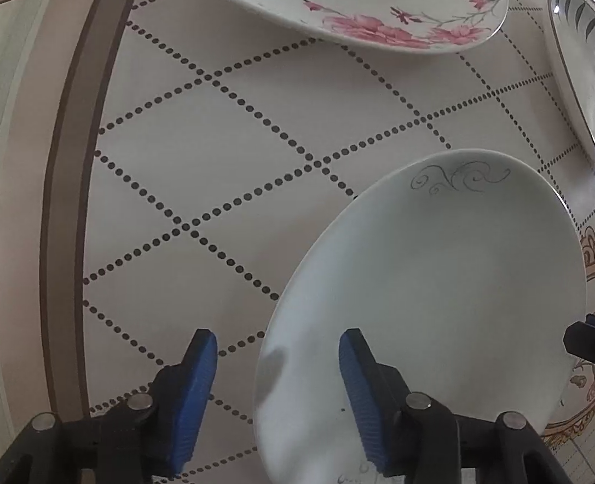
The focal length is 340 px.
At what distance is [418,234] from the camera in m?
0.117

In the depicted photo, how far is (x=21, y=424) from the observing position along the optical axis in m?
0.099

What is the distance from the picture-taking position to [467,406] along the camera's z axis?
138 mm

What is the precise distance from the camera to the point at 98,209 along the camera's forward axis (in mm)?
107

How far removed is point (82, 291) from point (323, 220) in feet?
0.313

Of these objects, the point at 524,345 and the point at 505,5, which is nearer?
the point at 505,5

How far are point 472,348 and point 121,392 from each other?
0.504 ft

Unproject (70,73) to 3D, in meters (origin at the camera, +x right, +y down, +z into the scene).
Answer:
(-0.090, -0.069, 0.100)

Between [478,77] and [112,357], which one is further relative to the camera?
[478,77]

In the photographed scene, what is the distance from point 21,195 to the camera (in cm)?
9.9

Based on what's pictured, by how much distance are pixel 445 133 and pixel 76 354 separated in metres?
0.180

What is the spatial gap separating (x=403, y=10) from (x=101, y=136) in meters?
0.144

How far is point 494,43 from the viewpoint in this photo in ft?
0.460

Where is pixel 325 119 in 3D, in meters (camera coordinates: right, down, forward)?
(0.011, -0.047, 0.122)

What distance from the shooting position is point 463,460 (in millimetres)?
62

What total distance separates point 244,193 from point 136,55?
0.238 feet

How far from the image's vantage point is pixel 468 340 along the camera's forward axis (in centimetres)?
13.4

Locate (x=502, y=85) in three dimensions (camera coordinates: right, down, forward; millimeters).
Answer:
(111, -83, 141)

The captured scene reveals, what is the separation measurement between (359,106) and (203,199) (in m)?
0.071

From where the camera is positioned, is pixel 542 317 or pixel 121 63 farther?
pixel 542 317

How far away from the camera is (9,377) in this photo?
99mm
